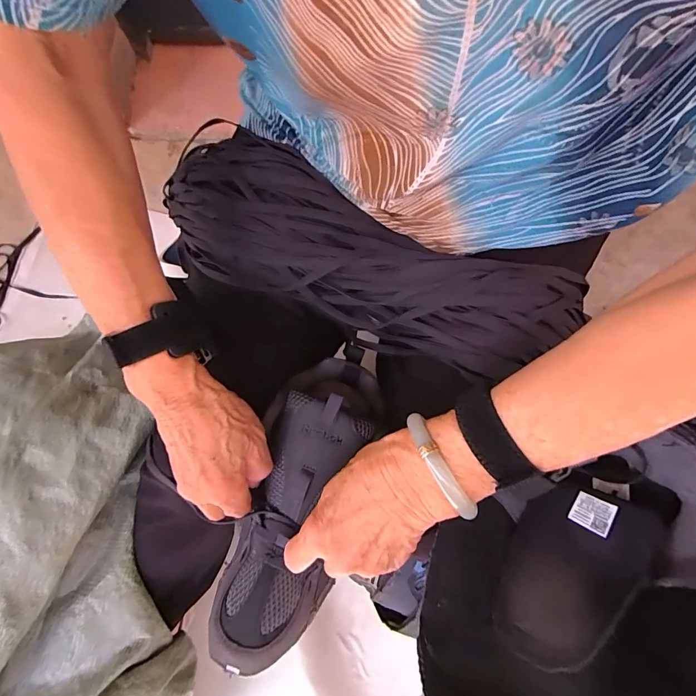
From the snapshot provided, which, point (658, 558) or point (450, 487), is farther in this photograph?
point (658, 558)

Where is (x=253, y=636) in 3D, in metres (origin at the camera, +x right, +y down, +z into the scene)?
(-0.067, 0.206, 0.279)

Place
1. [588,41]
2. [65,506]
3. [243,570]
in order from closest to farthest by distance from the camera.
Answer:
[588,41] → [243,570] → [65,506]

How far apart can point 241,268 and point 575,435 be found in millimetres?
266

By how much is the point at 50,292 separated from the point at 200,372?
64.7cm

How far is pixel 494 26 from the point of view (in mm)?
183

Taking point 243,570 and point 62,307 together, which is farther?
point 62,307

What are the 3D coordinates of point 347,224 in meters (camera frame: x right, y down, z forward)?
(0.000, -0.100, 0.318)

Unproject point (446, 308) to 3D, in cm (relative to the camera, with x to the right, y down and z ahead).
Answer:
(7.7, -3.1, 30.5)

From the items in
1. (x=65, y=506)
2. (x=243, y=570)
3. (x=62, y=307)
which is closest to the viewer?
(x=243, y=570)

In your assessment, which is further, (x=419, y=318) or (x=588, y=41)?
(x=419, y=318)

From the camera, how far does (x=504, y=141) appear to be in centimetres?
23.7

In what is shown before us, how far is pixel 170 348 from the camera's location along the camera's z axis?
0.244m

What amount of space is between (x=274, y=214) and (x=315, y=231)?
0.035m

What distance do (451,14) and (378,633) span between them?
0.781 meters

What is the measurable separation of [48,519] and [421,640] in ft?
1.315

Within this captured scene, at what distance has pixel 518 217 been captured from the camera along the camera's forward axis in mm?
290

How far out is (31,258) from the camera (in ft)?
2.368

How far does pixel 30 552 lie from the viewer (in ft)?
1.334

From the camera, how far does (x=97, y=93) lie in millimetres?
225

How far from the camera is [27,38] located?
0.620 feet

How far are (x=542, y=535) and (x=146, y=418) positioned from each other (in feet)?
1.461

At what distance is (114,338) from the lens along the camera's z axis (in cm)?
23.7
